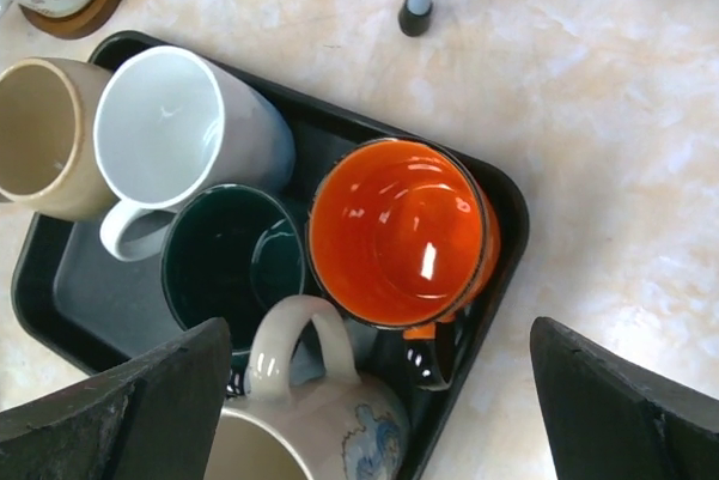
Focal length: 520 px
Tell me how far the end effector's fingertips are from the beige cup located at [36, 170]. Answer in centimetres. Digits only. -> 29.3
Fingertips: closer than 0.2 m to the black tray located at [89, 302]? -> No
